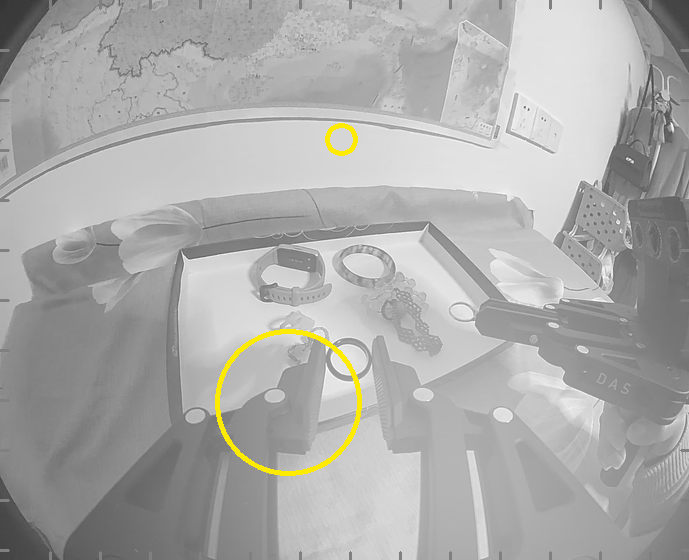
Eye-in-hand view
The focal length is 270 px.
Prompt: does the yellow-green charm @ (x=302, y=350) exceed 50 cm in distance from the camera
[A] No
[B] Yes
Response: [A] No

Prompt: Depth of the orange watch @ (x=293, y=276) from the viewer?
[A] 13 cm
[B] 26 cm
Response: [B] 26 cm

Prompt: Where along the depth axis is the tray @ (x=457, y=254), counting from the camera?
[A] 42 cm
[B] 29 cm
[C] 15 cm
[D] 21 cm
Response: [B] 29 cm

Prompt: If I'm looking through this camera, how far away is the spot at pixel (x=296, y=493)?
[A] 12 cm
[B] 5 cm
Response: [A] 12 cm

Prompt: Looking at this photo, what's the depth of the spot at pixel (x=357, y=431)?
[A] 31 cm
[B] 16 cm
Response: [B] 16 cm

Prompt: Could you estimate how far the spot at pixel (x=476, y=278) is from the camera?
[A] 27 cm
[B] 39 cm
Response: [A] 27 cm

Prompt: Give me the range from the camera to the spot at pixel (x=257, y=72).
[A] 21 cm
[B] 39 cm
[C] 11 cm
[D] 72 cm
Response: [A] 21 cm

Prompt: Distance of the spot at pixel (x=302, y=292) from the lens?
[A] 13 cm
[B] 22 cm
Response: [B] 22 cm

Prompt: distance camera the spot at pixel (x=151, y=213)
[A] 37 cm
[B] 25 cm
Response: [B] 25 cm

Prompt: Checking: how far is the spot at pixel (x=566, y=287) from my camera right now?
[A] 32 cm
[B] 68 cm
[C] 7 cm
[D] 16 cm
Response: [A] 32 cm

